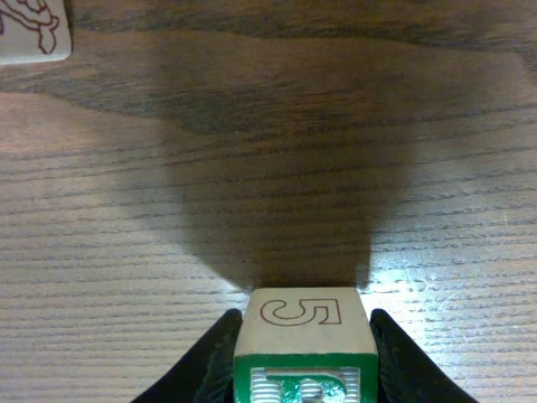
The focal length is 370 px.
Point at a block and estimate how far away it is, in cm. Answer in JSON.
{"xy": [305, 348], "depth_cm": 7.1}
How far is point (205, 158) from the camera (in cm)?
9.1
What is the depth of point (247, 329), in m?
0.078
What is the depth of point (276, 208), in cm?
9.6
